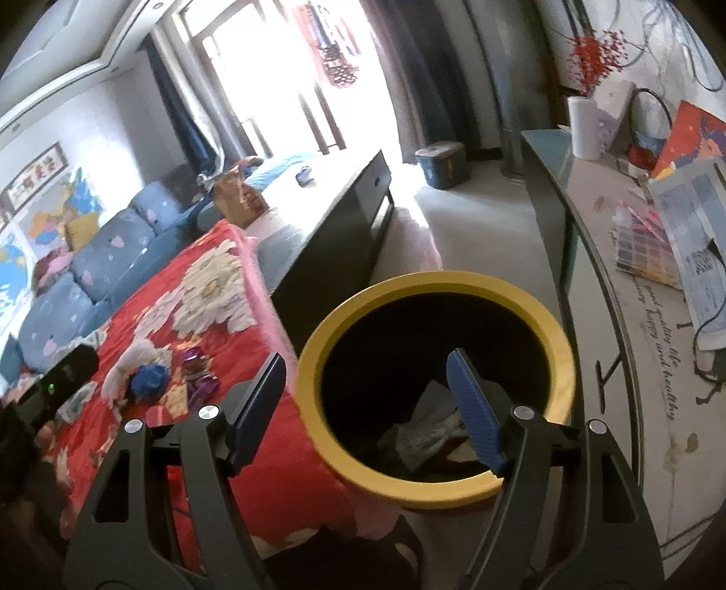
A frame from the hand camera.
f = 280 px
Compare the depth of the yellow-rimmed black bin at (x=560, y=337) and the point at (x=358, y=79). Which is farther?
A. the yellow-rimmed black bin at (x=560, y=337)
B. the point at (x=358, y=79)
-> B.
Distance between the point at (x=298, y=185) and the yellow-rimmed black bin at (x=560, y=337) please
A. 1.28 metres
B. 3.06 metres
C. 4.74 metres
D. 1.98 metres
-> A.
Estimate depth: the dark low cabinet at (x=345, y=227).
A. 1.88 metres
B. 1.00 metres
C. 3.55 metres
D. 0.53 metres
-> B.
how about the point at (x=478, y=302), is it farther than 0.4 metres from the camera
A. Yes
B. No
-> B.
